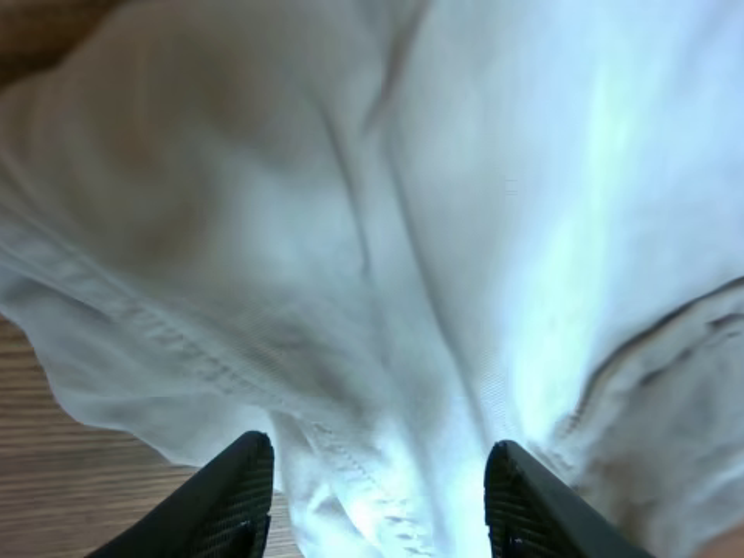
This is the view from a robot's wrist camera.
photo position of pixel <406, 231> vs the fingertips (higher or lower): higher
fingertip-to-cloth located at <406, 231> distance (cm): 7.1
